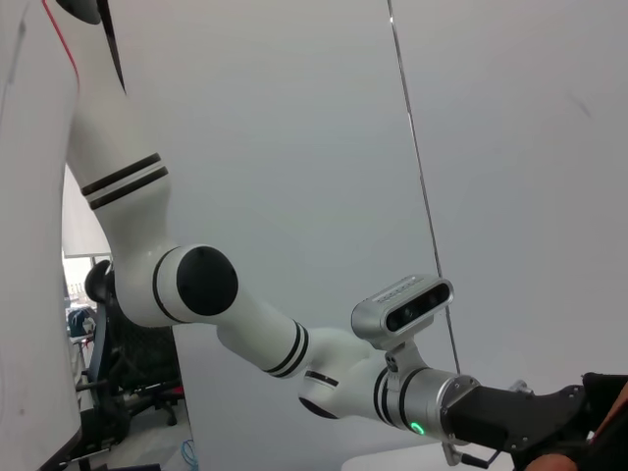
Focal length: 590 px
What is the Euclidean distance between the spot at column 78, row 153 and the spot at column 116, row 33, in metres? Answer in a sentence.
The direct distance between the spot at column 78, row 153 and the spot at column 116, row 33 works out to 0.483 metres.
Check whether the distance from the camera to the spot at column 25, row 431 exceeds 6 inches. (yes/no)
Yes
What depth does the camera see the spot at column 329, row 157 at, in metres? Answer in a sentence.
The range from the camera to the spot at column 329, row 157 is 0.881 metres.
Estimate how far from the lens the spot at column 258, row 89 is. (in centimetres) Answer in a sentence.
The depth of the spot at column 258, row 89 is 88.6 centimetres.
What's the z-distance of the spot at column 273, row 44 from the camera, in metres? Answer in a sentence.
The distance from the camera to the spot at column 273, row 44 is 0.885 metres.
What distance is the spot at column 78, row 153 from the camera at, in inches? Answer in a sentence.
From the viewpoint of this photo, the spot at column 78, row 153 is 19.4 inches away.
